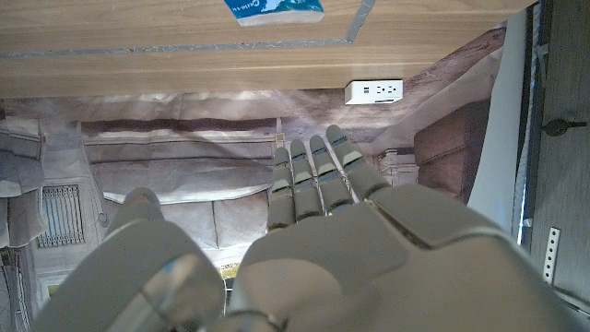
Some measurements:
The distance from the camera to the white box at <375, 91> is 54.7cm.
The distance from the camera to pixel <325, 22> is 29.1cm.
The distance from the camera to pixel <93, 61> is 39.8cm.
